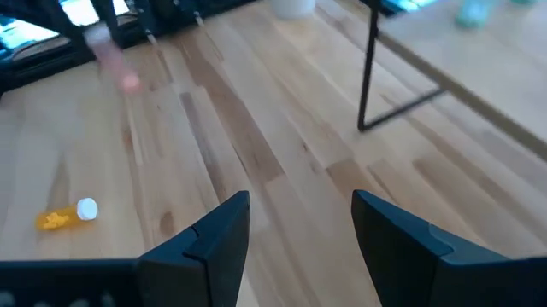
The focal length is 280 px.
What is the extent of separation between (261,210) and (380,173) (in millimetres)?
147

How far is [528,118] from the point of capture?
17.2 centimetres

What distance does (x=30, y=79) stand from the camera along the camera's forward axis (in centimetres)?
54.7

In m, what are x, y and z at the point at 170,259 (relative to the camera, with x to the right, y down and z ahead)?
(-0.023, 0.022, 0.058)

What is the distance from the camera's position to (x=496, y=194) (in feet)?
0.968

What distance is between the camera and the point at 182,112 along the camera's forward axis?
0.437 m

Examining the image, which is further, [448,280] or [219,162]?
[219,162]

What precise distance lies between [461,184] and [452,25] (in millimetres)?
170

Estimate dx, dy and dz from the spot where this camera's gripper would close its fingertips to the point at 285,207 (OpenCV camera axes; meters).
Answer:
(-0.002, 0.043, 0.208)

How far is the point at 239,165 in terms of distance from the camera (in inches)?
14.22

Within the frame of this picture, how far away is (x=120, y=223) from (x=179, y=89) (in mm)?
240

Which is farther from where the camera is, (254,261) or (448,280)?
(254,261)

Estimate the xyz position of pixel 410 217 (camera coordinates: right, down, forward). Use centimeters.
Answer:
(3.8, 1.8, 7.9)

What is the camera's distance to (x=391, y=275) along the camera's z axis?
0.077 m

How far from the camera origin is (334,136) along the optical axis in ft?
1.212

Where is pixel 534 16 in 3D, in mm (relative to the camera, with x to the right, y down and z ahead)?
(216, -117, 233)

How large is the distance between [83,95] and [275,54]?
358 millimetres

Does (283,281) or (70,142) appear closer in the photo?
(283,281)

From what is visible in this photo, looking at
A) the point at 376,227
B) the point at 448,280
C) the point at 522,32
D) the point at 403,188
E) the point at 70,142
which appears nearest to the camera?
the point at 448,280

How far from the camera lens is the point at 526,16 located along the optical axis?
23.4 centimetres

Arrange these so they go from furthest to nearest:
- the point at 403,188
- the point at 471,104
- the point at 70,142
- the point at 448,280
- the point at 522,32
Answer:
the point at 70,142 → the point at 403,188 → the point at 522,32 → the point at 471,104 → the point at 448,280

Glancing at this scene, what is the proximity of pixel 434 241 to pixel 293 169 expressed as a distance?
0.926ft

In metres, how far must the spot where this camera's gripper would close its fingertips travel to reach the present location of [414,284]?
0.050

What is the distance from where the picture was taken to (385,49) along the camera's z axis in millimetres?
463

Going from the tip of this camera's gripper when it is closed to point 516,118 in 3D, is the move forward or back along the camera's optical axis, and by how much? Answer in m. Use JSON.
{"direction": "forward", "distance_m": 0.064}

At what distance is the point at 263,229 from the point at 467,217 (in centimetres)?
21.5

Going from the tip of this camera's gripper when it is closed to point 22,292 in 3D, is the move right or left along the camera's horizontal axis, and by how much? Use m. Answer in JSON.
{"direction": "left", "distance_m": 0.044}
